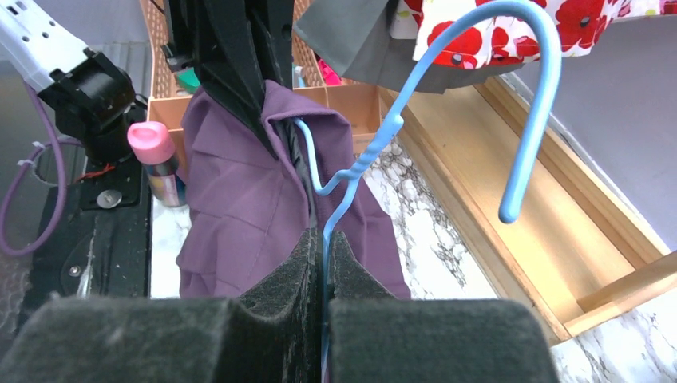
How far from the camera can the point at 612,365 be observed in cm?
41.3

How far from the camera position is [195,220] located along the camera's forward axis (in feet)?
0.85

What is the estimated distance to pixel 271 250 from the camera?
220mm

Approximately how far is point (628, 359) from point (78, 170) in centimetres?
76.7

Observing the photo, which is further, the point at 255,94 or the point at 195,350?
the point at 255,94

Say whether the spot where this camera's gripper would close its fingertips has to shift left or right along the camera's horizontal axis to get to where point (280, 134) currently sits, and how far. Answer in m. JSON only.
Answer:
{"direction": "left", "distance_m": 0.030}

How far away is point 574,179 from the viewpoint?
54.6cm

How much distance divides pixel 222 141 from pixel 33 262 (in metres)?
0.34

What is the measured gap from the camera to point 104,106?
1.331 ft

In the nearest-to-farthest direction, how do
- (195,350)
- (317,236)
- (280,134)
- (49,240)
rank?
(195,350) → (317,236) → (280,134) → (49,240)

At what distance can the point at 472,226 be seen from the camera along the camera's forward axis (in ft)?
1.52

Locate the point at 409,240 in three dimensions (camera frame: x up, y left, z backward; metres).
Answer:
(-0.065, -0.095, -0.482)

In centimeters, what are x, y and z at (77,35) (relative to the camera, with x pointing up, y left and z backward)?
(29.2, 48.5, -63.1)

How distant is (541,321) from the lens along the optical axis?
0.39 m

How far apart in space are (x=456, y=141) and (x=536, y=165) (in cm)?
14.0

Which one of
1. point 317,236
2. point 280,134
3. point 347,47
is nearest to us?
point 317,236

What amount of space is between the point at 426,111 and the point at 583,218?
12.21 inches

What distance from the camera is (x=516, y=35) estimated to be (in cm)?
38.5

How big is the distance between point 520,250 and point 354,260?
0.46 metres

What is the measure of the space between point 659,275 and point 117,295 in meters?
0.59

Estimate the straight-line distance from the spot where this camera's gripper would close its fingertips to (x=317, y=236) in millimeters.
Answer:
16

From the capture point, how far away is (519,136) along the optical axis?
621 mm

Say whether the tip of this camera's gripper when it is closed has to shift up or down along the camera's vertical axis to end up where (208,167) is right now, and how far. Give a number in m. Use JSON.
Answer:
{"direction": "up", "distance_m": 0.038}

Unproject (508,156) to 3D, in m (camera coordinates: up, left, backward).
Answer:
(0.064, -0.290, -0.594)

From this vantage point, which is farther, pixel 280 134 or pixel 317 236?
pixel 280 134

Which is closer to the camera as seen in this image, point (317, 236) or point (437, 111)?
point (317, 236)

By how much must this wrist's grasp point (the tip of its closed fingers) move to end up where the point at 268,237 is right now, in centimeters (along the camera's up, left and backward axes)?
(-0.9, 4.1, -7.5)
